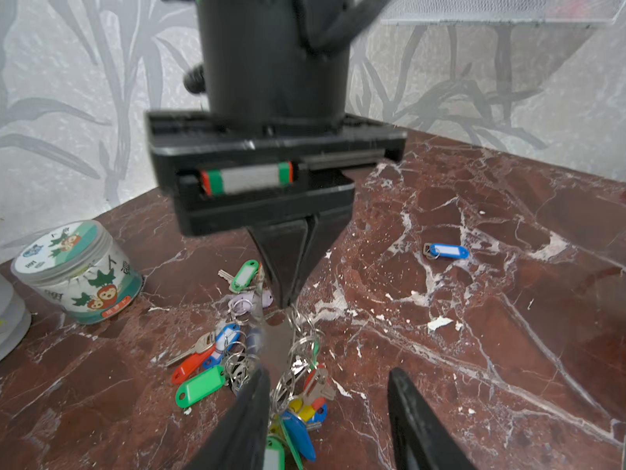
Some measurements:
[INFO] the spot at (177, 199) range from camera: 3 inches
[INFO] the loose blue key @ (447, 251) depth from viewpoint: 13 inches
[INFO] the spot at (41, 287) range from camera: 12 inches
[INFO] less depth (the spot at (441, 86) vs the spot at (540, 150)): the spot at (540, 150)
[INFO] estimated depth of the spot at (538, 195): 16 inches
